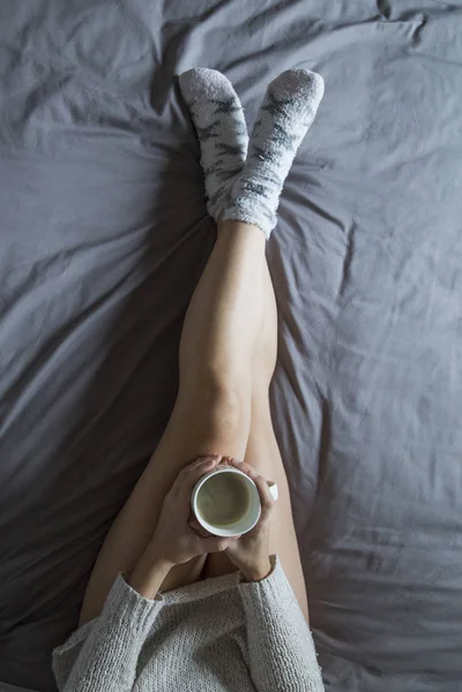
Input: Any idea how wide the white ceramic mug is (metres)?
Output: Something like 0.08 m.
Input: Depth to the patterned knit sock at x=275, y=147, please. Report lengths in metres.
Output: Looks like 1.59 m.
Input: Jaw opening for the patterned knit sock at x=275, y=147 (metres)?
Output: About 0.07 m, judging by the image.
